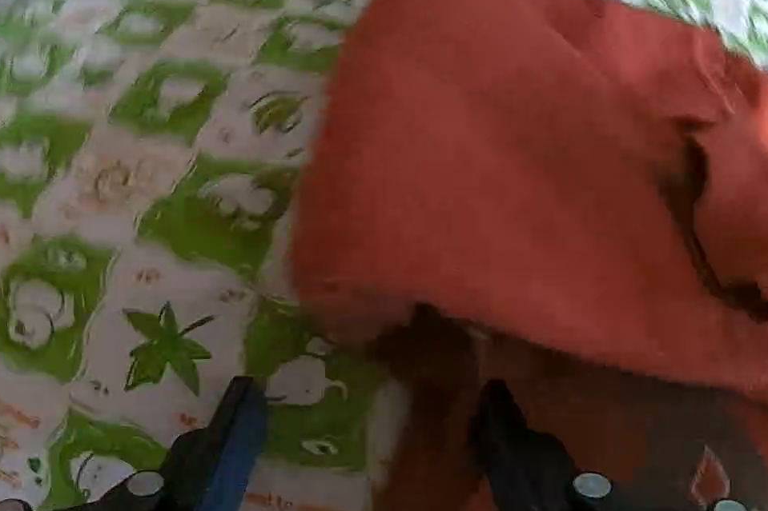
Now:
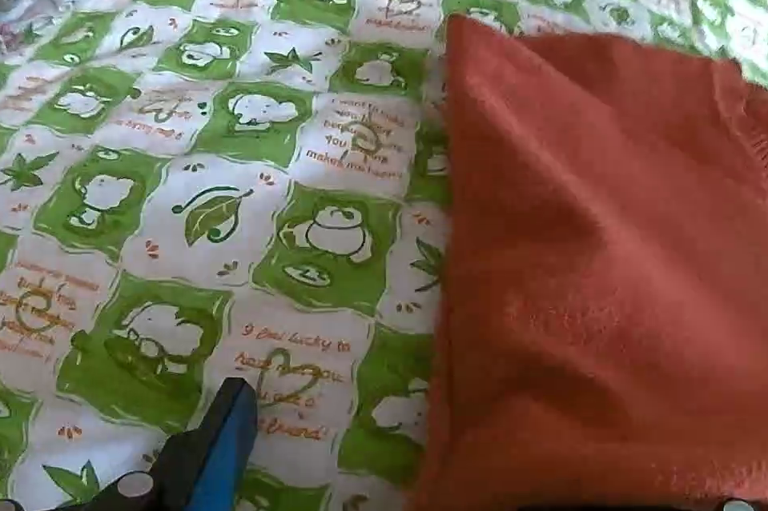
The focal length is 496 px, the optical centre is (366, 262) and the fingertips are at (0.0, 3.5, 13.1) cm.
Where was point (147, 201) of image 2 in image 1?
[217, 98]
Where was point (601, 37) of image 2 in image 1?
out of view
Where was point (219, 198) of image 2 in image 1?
[284, 98]
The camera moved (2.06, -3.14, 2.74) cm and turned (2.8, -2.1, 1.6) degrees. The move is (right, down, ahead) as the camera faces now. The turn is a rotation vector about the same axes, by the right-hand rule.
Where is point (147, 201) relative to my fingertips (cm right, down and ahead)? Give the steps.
Same point in image 1: (217, 98)
Lens distortion: large, but it mostly cancels out here
With the camera's turn undone = (217, 98) rotated by (-2.8, 2.1, -1.6) degrees = (235, 130)
Parallax in x = 235 - 147 = 88 px
Pixels from centre = 235 - 366 = -131 px
Depth = (focal length * move right - pixels from centre * move ahead) / parallax = (496 * 2.06 - (-131) * 2.74) / 88 = (1021.76 - (-358.94)) / 88 = 1380.7 / 88 = 15.7 cm
Right of the camera ~ -7.5 cm
Down from the camera ~ -2.1 cm
From the fingertips = (right, down, depth) - fingertips = (-7.5, -2.1, 15.7) - (0.0, 3.5, 13.1) = (-7.5, -5.6, 2.6) cm
If I closed now, would that point be between the fingertips? no
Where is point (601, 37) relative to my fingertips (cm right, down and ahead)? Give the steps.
Same point in image 1: out of view, so can't triangulate
Estimated depth ~ 20.6 cm
Right of the camera ~ 11.6 cm
Down from the camera ~ -11.0 cm
From the fingertips = (right, down, depth) - fingertips = (11.6, -11.0, 20.6) - (0.0, 3.5, 13.1) = (11.6, -14.5, 7.5) cm
If I closed now, would that point be between the fingertips? no
